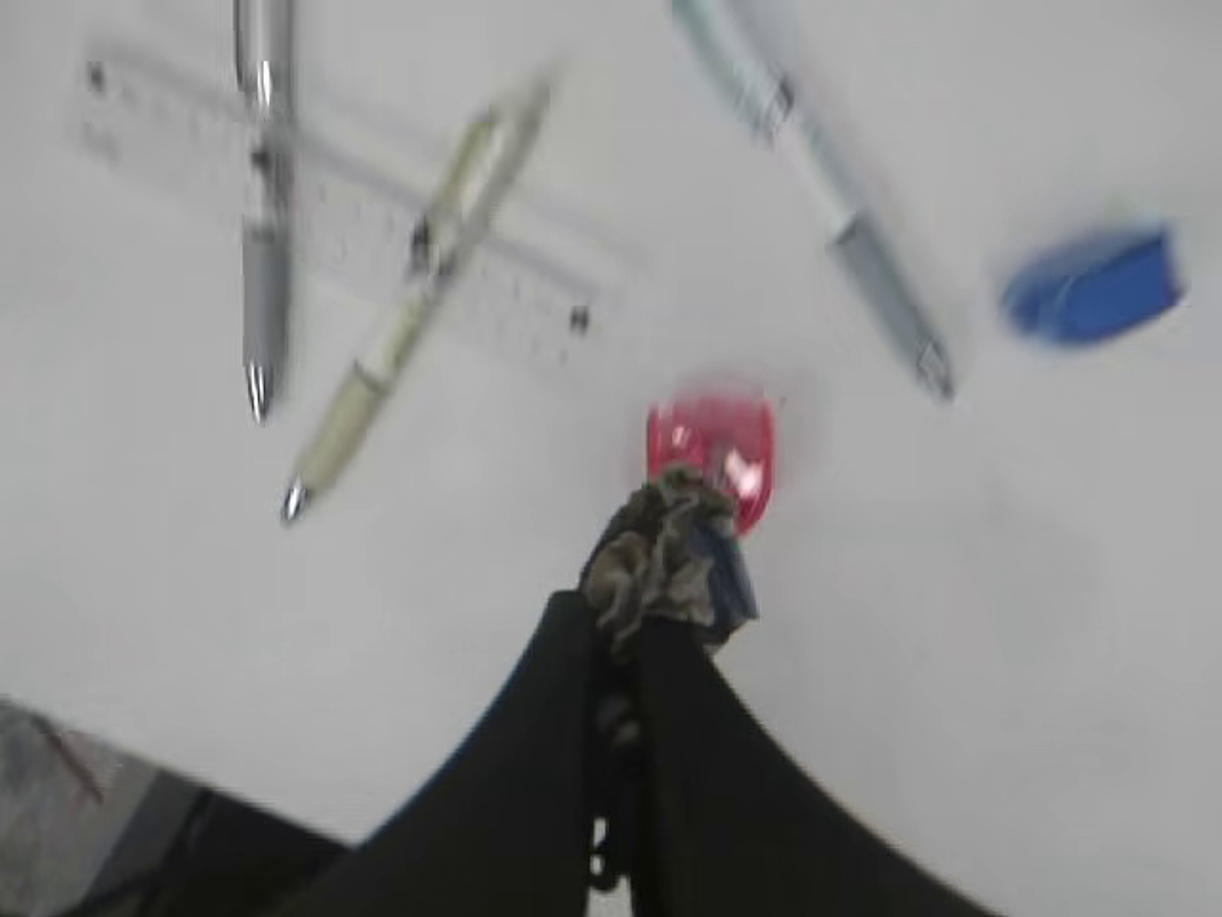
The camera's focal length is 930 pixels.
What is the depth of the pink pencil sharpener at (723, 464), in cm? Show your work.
True size ~ 3.8 cm
Edge pixels: (646, 464), (774, 464)
Apparent size = 774 - 646 = 128 px
Distance from the camera = focal length * true size / apparent size = 930 * 3.8 / 128 = 27.6 cm
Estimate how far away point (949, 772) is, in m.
0.304
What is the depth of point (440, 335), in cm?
28.6
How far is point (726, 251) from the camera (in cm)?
27.2
